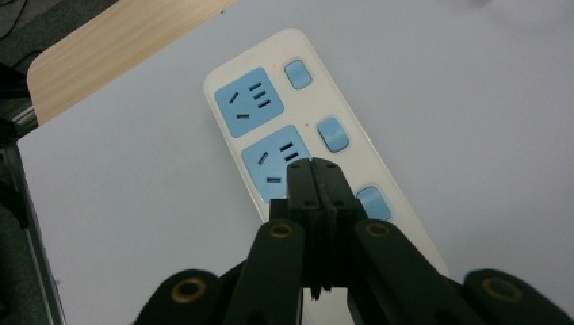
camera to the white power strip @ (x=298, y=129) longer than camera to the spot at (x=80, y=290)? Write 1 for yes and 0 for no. 0
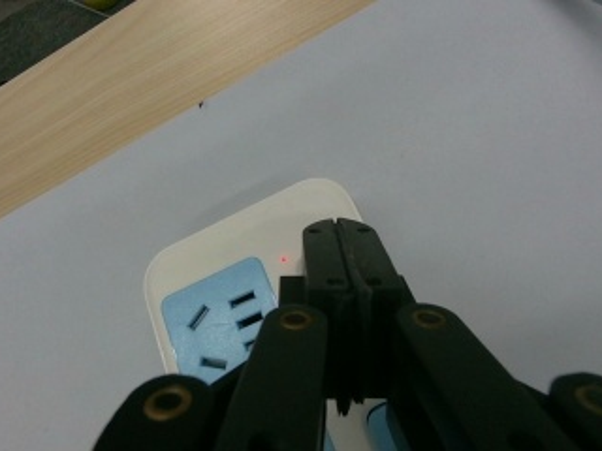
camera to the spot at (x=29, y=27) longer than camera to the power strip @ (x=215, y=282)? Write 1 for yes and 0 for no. 1
